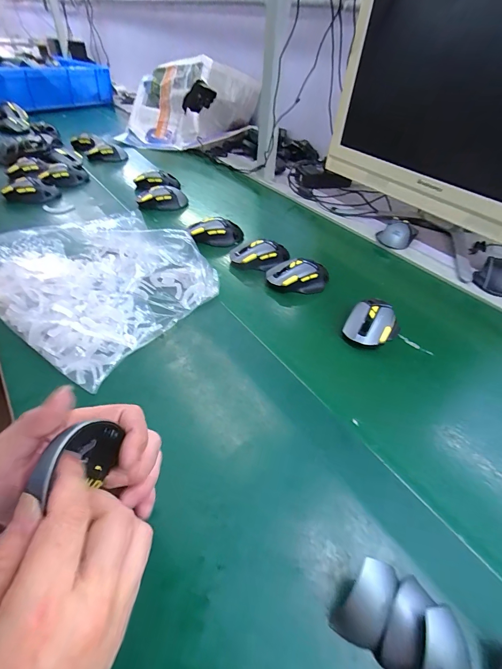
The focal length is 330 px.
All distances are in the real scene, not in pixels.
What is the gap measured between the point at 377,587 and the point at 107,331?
0.397 m

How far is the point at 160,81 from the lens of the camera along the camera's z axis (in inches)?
46.35

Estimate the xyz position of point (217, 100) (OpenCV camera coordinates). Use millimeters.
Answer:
(-118, -827, 1151)

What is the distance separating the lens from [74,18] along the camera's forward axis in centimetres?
178.8

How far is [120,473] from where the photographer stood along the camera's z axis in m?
0.230

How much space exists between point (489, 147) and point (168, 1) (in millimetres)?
1782

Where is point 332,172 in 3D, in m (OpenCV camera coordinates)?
(0.215, -0.430, 0.865)

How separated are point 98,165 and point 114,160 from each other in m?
0.054

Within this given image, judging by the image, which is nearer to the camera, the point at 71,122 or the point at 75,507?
the point at 75,507

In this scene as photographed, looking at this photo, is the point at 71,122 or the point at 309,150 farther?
the point at 71,122

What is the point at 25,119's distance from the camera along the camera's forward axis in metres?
1.192

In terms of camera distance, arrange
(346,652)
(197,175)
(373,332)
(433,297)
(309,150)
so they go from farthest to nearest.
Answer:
(309,150), (197,175), (433,297), (373,332), (346,652)

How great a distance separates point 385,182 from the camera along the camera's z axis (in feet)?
2.320

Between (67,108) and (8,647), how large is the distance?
1.833 m

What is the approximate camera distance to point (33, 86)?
4.414ft

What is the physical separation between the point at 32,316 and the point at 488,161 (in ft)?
3.838

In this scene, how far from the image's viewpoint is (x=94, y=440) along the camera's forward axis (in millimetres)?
237

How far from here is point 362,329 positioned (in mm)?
476

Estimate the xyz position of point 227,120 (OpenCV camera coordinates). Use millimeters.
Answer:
(-83, -760, 1155)

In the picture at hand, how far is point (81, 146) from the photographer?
1.024m

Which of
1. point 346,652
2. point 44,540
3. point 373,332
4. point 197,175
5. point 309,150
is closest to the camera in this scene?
point 44,540

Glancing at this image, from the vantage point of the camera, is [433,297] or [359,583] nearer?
[359,583]

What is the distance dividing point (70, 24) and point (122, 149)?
151.3 centimetres
